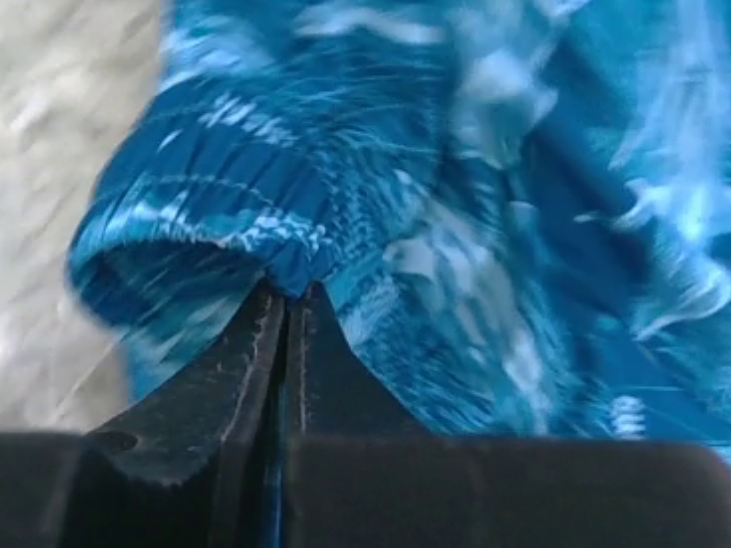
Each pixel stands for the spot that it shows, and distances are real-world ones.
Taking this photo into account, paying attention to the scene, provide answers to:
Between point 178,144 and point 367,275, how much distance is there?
51 mm

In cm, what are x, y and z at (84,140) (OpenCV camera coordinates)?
(-8.4, -4.0, 22.7)

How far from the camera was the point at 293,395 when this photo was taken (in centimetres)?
9.2

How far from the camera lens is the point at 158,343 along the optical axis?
0.509ft

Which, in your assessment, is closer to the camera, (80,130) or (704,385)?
(704,385)

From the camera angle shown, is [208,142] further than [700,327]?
No

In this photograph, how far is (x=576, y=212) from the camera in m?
0.182

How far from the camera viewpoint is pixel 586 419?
0.631 feet

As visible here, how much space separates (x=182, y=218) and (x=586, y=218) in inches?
3.74

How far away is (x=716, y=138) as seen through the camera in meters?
0.180

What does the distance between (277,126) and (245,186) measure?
0.058 ft

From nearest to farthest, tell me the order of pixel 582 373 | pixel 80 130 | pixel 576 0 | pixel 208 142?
1. pixel 208 142
2. pixel 576 0
3. pixel 582 373
4. pixel 80 130

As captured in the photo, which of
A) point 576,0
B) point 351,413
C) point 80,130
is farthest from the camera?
point 80,130

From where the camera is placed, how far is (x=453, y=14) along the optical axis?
0.558 feet

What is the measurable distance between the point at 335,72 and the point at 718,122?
88 mm

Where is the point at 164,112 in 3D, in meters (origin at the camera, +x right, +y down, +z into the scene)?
(-0.039, -0.031, 0.149)

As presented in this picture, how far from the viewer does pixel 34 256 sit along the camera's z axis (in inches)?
9.12

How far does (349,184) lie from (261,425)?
0.087 m

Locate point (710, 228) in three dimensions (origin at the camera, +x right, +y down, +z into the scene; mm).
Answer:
(79, -11, 185)

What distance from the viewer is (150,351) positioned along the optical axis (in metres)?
0.156

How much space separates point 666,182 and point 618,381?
49 millimetres

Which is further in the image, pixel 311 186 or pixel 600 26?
pixel 600 26

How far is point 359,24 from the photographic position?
0.165 m
